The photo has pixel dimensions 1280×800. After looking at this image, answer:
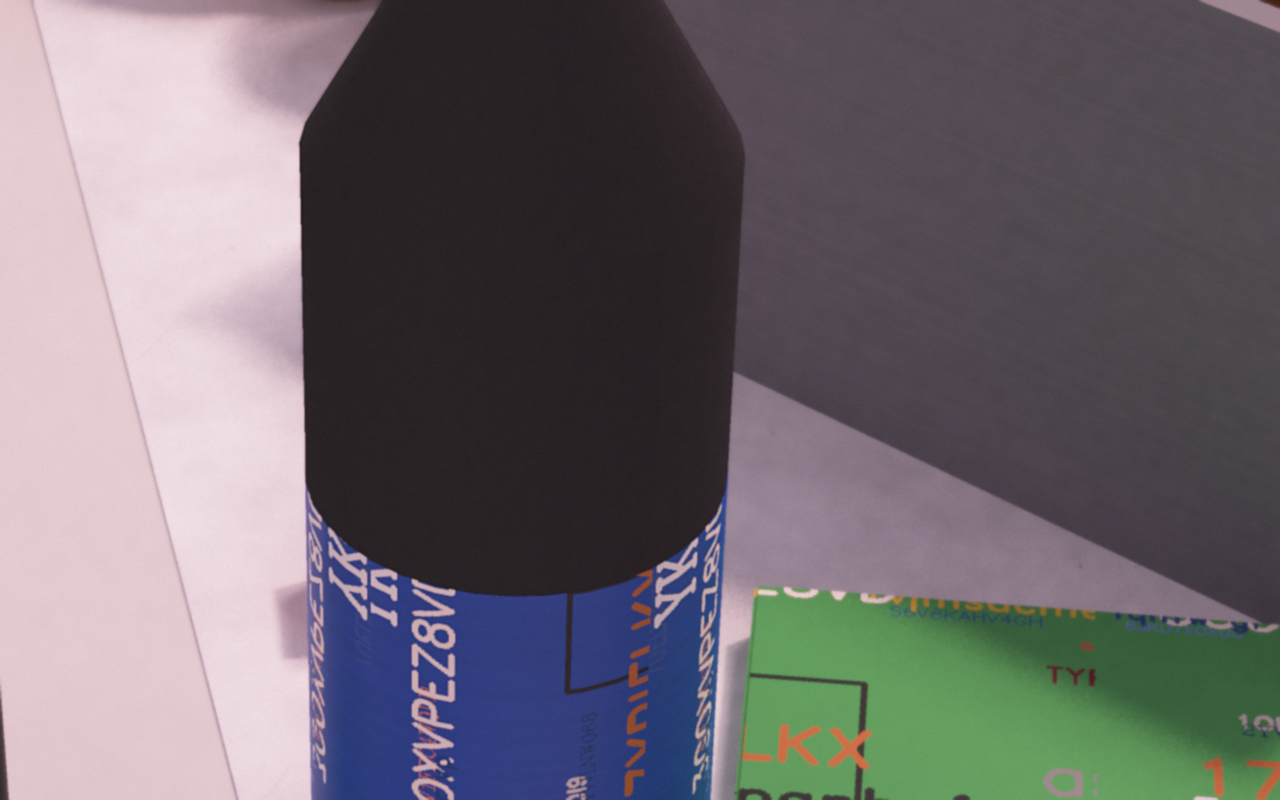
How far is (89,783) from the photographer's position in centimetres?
102.0

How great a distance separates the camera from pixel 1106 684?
1036 mm

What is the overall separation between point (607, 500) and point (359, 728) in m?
0.085

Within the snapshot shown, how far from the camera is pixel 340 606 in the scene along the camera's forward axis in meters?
0.858

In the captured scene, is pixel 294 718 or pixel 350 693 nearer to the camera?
pixel 350 693

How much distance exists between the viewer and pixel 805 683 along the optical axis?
103.2cm

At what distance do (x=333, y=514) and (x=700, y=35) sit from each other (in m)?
0.307

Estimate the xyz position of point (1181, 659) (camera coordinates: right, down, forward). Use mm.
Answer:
(135, 65, 1044)

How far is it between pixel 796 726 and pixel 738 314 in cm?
17.3

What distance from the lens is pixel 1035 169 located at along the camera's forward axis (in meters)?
1.063

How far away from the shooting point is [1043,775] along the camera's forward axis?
1007 mm

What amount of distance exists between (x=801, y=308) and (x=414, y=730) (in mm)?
309

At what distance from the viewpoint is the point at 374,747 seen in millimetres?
870

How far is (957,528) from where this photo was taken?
111.3 cm

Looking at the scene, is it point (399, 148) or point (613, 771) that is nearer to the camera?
point (399, 148)

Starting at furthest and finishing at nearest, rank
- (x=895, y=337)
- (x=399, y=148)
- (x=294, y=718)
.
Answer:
1. (x=895, y=337)
2. (x=294, y=718)
3. (x=399, y=148)

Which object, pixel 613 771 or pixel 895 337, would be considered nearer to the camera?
pixel 613 771

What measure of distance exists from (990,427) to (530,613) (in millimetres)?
303

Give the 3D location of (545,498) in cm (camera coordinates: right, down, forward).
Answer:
(-1.9, 1.9, 82.0)

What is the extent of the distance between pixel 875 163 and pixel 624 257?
0.313m

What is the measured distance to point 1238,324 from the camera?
1.043 meters

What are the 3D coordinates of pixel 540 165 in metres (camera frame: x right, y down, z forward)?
(-0.019, -0.044, 0.786)

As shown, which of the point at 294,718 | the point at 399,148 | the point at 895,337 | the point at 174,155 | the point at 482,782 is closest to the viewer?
the point at 399,148
